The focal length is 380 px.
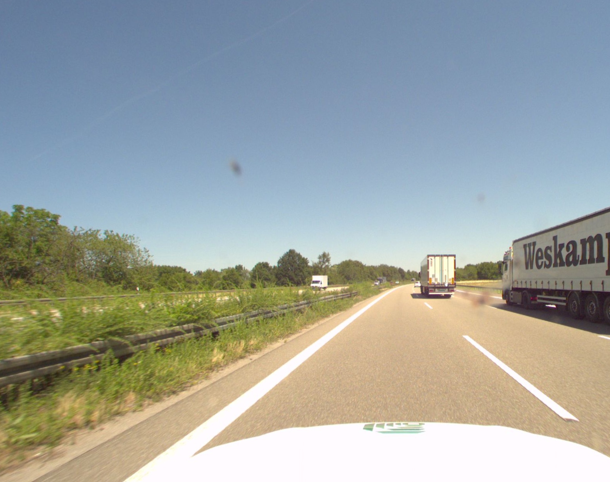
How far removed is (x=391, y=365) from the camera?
650 centimetres

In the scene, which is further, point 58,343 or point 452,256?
point 452,256

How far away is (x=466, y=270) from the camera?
31069 millimetres

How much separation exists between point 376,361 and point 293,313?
7.92m

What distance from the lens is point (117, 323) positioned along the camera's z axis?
6.37m

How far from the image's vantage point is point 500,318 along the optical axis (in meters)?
13.9

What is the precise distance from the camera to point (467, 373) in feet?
18.2

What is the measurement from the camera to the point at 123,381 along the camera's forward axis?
5404mm

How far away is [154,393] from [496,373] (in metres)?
5.08

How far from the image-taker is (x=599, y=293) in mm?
11841

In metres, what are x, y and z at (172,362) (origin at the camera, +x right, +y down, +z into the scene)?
(-1.80, 1.73, 5.79)

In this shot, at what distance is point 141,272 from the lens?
49.6 meters

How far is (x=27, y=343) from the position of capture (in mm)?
5016

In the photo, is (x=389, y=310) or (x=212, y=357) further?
(x=389, y=310)

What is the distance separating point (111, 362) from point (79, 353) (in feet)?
1.58

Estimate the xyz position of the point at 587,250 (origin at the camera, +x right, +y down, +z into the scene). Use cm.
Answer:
(1063, 25, 1240)

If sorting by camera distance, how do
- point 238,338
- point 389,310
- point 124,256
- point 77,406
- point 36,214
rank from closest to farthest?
point 77,406 < point 238,338 < point 389,310 < point 124,256 < point 36,214

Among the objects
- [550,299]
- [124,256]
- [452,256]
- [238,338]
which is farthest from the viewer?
[124,256]

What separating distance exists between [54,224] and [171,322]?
59.0m

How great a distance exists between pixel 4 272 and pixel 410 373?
40.1 meters

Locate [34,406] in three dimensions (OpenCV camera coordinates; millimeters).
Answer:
(-3084, 1960, 5130)

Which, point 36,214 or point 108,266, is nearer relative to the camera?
point 108,266

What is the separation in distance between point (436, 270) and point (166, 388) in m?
29.4
